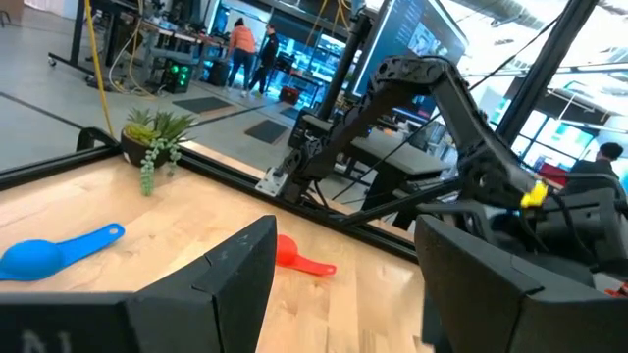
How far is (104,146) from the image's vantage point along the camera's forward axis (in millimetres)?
626

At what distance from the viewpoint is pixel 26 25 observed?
179.89 inches

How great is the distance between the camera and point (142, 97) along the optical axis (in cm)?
395.4

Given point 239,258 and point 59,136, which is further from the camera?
point 59,136

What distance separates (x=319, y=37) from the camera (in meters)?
5.225

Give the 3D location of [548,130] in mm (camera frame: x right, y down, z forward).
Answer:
(3471, -729, 4717)

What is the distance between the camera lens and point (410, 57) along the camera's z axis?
483 mm

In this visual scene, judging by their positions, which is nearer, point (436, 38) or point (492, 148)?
point (492, 148)

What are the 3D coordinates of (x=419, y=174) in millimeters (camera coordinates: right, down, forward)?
(337, -18, 1043)

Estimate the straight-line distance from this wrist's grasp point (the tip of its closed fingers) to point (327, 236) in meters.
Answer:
0.587

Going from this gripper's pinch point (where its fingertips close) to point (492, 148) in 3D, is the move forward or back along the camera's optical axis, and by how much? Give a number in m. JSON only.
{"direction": "forward", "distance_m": 0.249}

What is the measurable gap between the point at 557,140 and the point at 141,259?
574.8cm

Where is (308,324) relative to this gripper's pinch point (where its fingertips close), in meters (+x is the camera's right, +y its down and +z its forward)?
(-0.021, 0.178, 0.322)

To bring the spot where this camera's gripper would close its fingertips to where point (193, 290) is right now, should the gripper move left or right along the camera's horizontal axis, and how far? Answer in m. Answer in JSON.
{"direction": "left", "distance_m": 0.033}

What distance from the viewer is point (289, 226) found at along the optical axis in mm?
668

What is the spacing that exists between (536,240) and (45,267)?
50.5 centimetres

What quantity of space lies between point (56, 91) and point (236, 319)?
398.4 cm

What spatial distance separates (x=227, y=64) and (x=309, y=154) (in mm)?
5376

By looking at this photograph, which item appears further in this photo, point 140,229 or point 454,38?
point 454,38

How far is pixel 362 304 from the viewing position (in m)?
0.520

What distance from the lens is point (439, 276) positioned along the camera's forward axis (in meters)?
0.088

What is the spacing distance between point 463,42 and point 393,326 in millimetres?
1321

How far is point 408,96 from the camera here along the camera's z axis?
521mm

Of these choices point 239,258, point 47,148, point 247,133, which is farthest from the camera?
point 247,133

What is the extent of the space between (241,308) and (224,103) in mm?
5504

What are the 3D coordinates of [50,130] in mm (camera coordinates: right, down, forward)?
(-1981, -362, 2338)

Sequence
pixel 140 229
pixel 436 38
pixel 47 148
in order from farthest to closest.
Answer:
1. pixel 47 148
2. pixel 436 38
3. pixel 140 229
